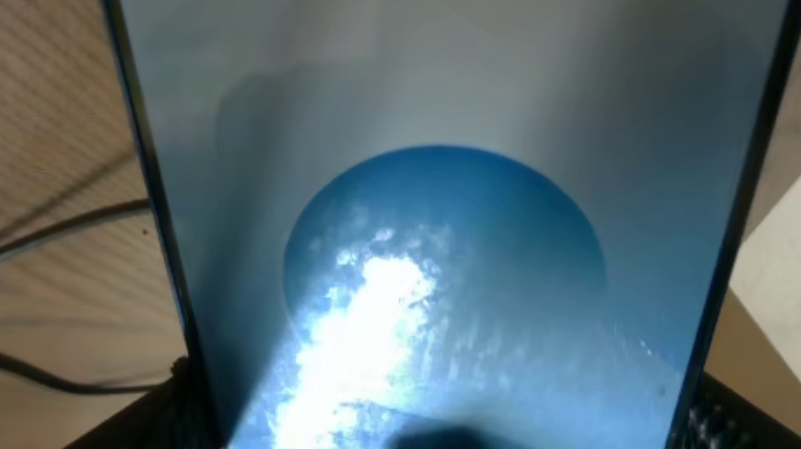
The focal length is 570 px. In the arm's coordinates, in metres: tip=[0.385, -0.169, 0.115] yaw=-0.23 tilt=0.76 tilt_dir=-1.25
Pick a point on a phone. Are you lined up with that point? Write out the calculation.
Phone: pixel (455, 79)
Where the gripper would land if lowered vertically: (440, 404)
Error right in the picture ≈ 0.015 m
Error up in the picture ≈ 0.047 m
Picture right, in the arm's axes = (cos(yaw), sin(yaw)) = (cos(-0.23), sin(-0.23)) = (0.974, -0.228)
Picture up, in the arm's axes = (-sin(yaw), cos(yaw)) = (0.228, 0.974)
Move = error right · picture right + error up · picture up = 0.015 · (0.974, -0.228) + 0.047 · (0.228, 0.974) = (0.025, 0.042) m
Goal = tip + move = (0.385, -0.169) + (0.025, 0.042) = (0.410, -0.127) m
Distance to move = √(0.025² + 0.042²) = 0.049 m
Lined up (within 0.02 m)? 0.049 ≥ 0.02, so no
